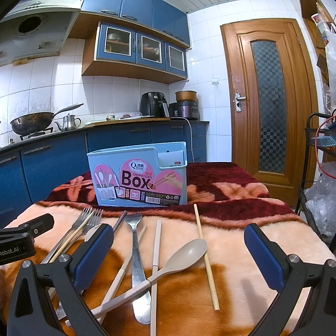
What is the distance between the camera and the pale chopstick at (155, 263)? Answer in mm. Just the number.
141
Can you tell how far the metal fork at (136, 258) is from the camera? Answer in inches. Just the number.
6
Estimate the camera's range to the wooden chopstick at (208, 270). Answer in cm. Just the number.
13
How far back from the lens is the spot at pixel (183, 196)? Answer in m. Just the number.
0.28
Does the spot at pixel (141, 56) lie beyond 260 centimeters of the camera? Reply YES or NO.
NO
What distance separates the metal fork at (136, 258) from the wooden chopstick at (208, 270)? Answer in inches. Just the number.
3
